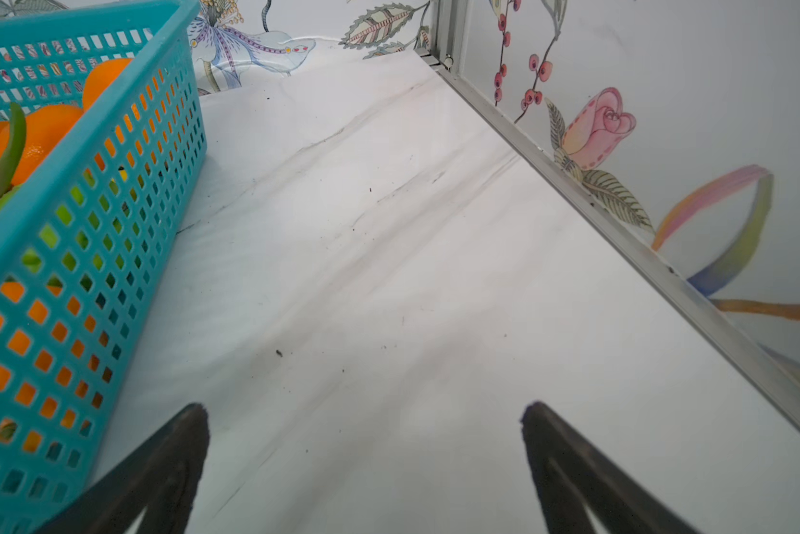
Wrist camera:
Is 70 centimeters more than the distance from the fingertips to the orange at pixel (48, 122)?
yes
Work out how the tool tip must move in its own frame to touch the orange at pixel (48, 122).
left by 24.0 centimeters / up by 4.9 centimeters / forward by 20.2 centimeters
